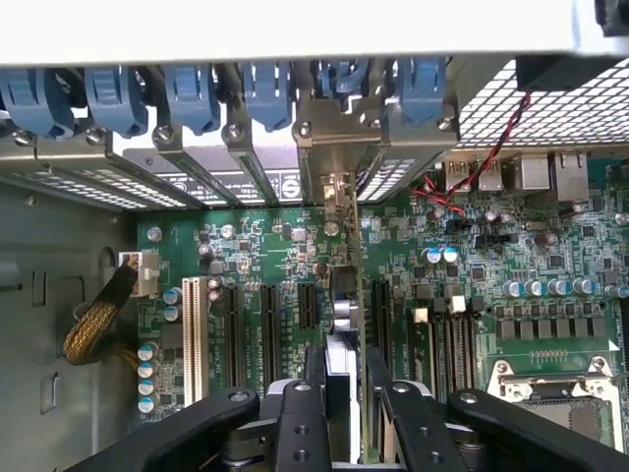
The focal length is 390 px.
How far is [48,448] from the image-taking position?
0.153 metres

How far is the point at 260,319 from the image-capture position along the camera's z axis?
0.710 ft

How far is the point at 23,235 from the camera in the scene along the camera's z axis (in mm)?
142

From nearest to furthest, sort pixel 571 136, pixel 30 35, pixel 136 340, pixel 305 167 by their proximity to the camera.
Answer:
pixel 30 35 < pixel 305 167 < pixel 571 136 < pixel 136 340

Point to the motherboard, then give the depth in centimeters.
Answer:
[256, 257], 21.9 centimeters

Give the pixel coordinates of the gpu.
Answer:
(343,296)

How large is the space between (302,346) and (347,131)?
5.46 inches

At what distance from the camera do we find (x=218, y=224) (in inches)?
8.67

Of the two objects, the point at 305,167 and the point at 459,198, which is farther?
the point at 459,198

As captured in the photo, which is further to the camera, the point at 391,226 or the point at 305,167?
the point at 391,226

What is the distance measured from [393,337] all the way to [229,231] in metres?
0.110

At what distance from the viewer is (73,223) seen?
6.81 inches

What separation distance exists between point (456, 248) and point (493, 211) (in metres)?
0.029

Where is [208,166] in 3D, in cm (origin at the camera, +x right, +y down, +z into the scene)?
(-3.7, -2.6, 13.5)

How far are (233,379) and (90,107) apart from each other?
0.523ft

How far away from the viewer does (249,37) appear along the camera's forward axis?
7.1 cm

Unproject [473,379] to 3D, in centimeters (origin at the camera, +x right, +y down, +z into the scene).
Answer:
(8.9, 7.7, 21.4)

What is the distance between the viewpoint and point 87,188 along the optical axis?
0.149m

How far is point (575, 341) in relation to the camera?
21.7 cm
